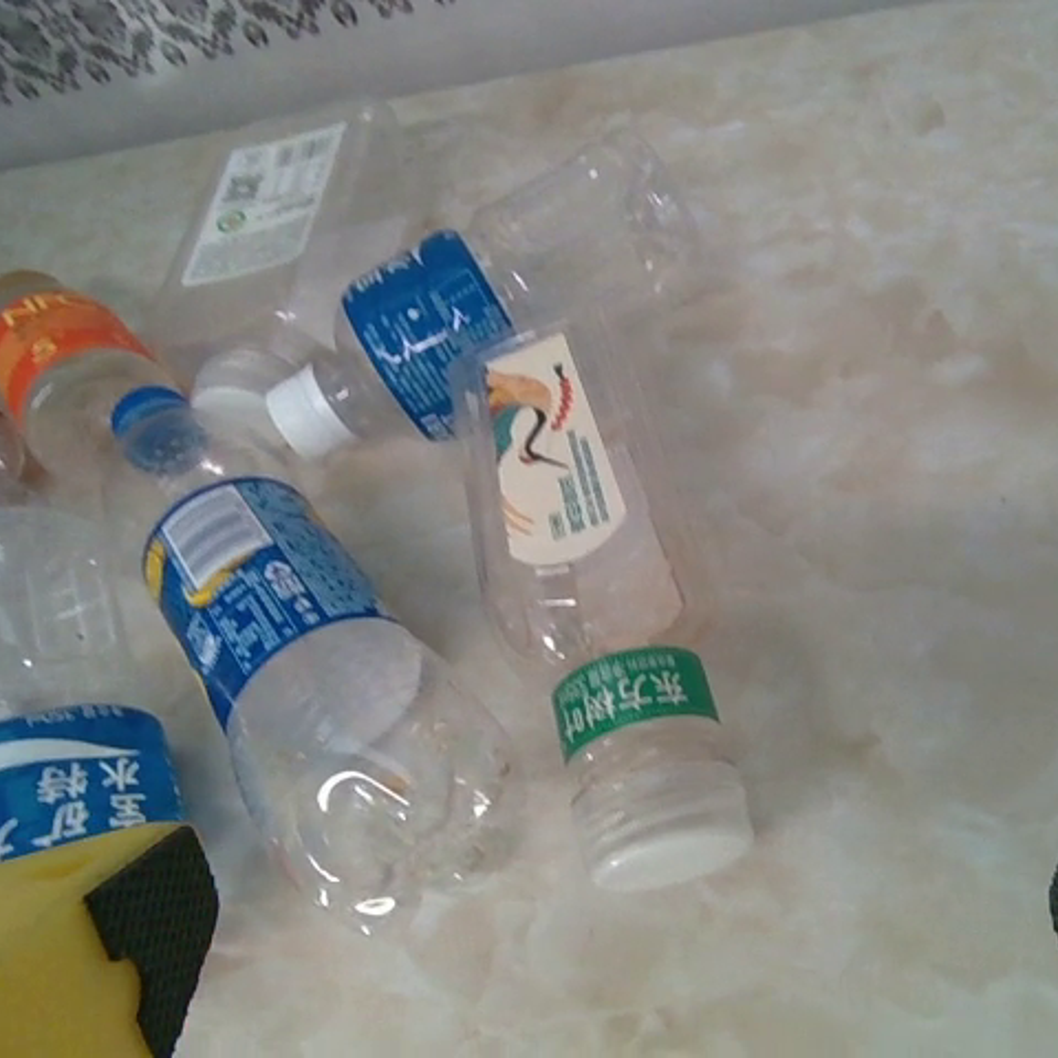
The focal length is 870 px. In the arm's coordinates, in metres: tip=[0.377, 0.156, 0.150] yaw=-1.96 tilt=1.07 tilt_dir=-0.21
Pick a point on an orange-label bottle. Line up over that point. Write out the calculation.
Orange-label bottle: at (45, 329)
Going straight down, the gripper lands at: (811, 996)
Gap right in the image ≈ -0.265 m
Gap up in the image ≈ 0.237 m
Image right, in the arm's axes = (cos(yaw), sin(yaw)) = (cos(-1.96), sin(-1.96)) = (-0.379, -0.925)
Image up, in the arm's axes = (-sin(yaw), cos(yaw)) = (0.925, -0.379)
Move = gap right * image right + gap up * image up = -0.265 * (-0.379, -0.925) + 0.237 * (0.925, -0.379) = (0.320, 0.155) m
New position = tip + move = (0.377, 0.156) + (0.320, 0.155) = (0.697, 0.311) m
Distance to move = sqrt(0.320^2 + 0.155^2) = 0.356 m
Lined up before the move (within 0.02 m)? 0.356 >= 0.02, so no
